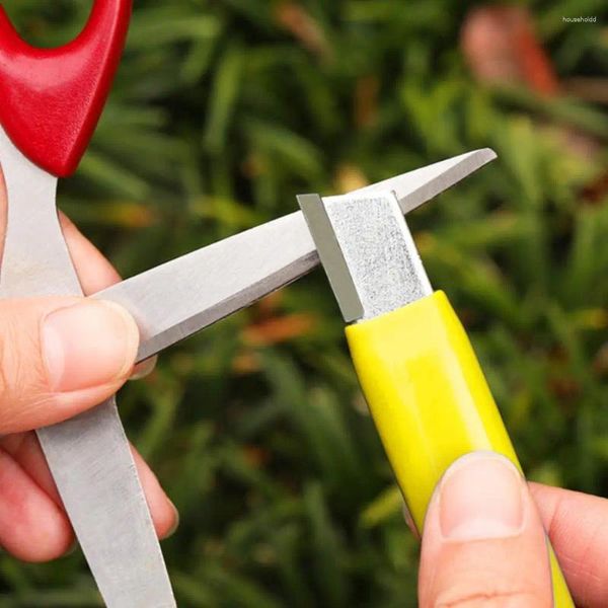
gripper aperture needed for the metal scissor blade at pixel 251,264, in cm?
1.1 cm.
For my lab report, what is the width of the sharpener metal head, in cm?
1.5 cm.
Distance of the metal scissor blade at pixel 251,264 from the lens, in cm?
23.1 cm.
